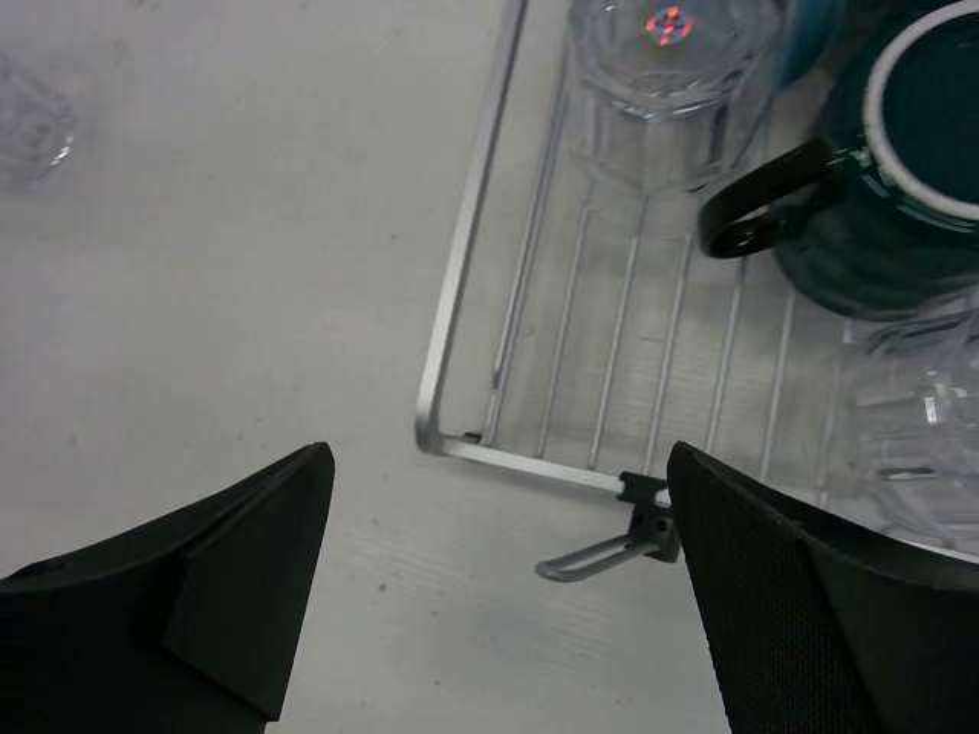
The left/right gap between the gripper fingers and the dish rack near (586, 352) measures 46 mm right.
The camera sees the dark teal mug at a depth of 188 mm.
Looking down the gripper's axis, the fingertips are behind the dish rack by 132 mm.
Relative to the jaws, the side-to-side position of the dark teal mug is 117 mm right.
